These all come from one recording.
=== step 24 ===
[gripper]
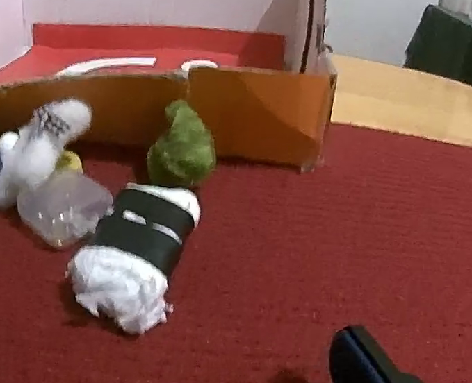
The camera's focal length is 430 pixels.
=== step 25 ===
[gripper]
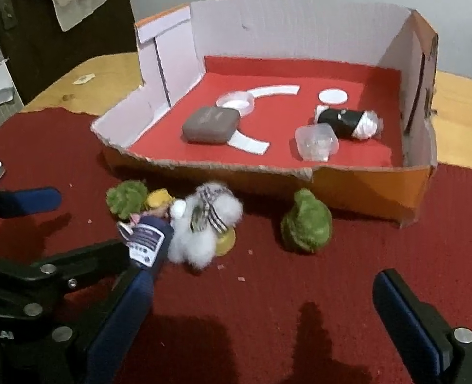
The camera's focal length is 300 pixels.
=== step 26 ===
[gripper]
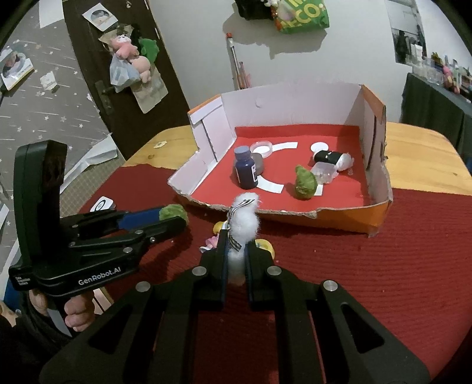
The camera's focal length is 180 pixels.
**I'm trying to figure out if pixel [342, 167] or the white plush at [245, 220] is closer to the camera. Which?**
white plush at [245, 220]

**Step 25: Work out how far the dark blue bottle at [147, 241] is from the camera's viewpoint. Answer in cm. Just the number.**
18.3

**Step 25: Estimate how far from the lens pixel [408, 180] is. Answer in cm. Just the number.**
15.4

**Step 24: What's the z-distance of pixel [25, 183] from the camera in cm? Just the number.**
16.0

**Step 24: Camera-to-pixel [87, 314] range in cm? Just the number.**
13.6

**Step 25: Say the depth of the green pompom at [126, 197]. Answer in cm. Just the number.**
21.7

